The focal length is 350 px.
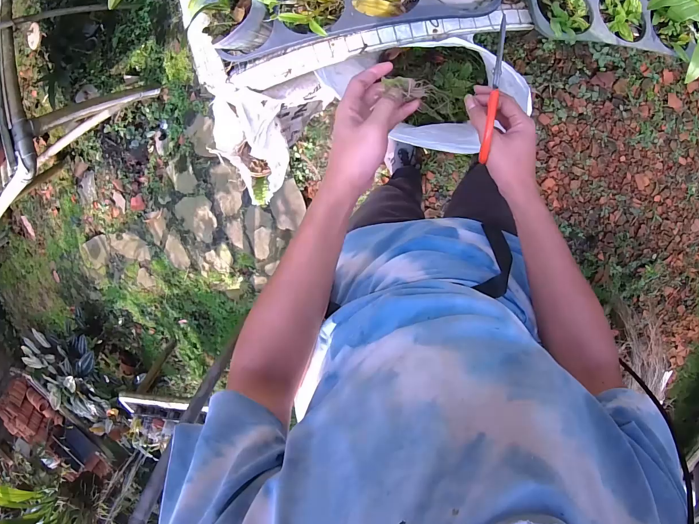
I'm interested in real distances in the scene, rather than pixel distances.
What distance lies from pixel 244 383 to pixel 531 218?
14.68 inches

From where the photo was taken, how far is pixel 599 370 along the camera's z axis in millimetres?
298

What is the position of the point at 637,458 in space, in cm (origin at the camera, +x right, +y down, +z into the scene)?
(22.0, 14.2, 16.6)

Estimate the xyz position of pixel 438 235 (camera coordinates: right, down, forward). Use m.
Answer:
(0.119, -0.037, 0.461)

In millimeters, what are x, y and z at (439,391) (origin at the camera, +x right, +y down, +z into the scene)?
(63, 90, 229)

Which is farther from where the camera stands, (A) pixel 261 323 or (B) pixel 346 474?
(A) pixel 261 323

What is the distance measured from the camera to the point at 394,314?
0.33 m

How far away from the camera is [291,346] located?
35.7 centimetres

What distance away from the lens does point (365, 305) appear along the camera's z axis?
0.36m

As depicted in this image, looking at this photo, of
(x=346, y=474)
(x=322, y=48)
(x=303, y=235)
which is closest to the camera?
(x=346, y=474)

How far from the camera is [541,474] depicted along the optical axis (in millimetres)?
151

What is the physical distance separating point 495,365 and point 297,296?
8.10 inches

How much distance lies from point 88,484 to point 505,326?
146.3 cm

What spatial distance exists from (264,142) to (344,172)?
0.36 metres

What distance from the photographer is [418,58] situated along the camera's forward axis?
0.81 m

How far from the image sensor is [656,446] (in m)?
0.17

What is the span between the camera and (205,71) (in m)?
0.50

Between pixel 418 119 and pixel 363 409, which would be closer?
pixel 363 409

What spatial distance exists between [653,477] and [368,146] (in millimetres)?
398

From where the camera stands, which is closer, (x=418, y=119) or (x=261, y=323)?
(x=261, y=323)

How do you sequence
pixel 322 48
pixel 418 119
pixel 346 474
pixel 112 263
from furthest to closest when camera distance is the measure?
pixel 112 263
pixel 418 119
pixel 322 48
pixel 346 474

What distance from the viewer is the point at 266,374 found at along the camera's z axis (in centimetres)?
35.1

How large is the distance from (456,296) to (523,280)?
0.479ft
